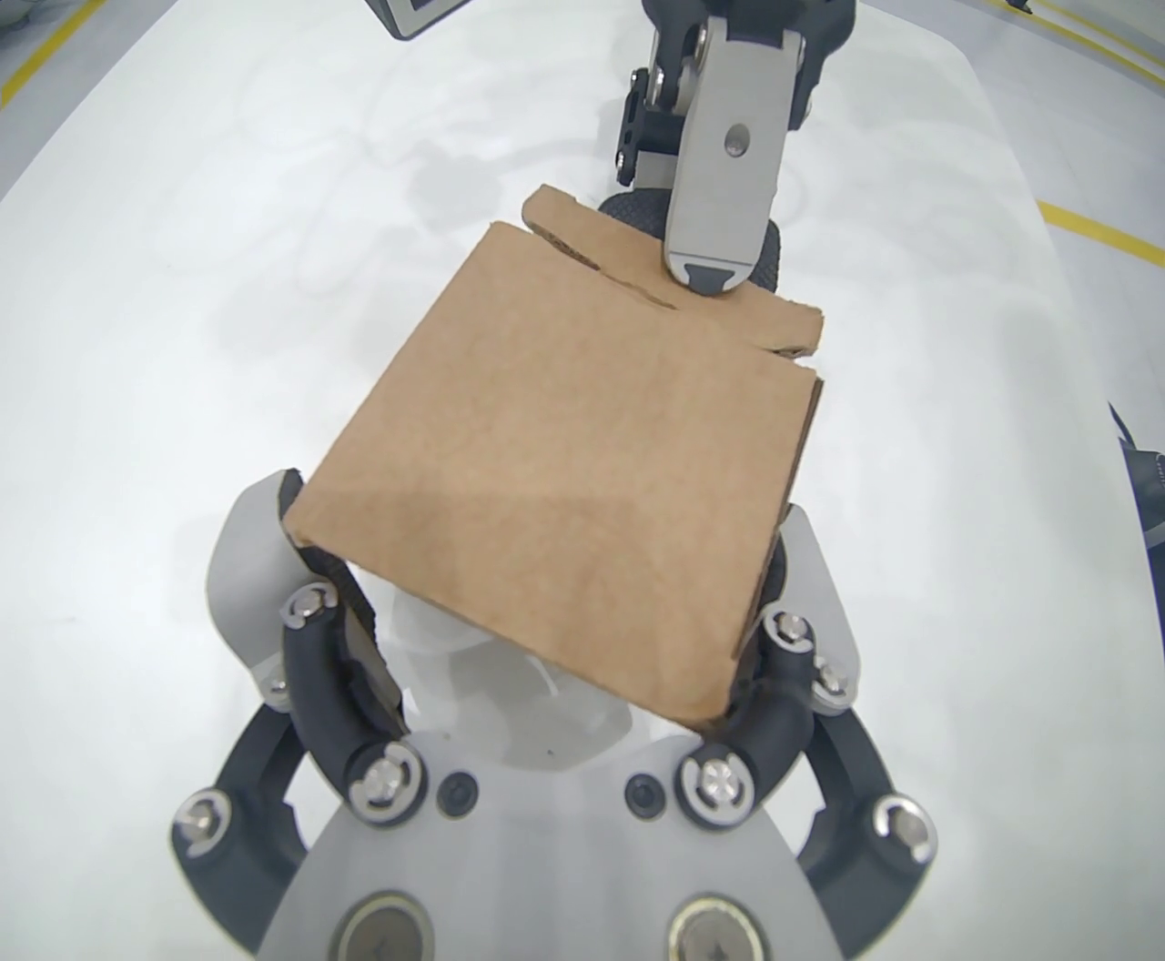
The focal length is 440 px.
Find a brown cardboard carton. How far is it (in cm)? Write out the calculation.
Position in the image: (584, 453)
Opposite edges: (401, 348), (778, 531)
Span in pixels = √((778 − 401)² + (531 − 348)²) = 419 px
True span ≈ 8.5 cm
Depth = focal length × true span ÷ span in pixels = 440 × 8.5 ÷ 419 = 8.9 cm
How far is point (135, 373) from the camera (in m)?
0.16
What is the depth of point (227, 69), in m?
0.22
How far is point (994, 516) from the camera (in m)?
0.19
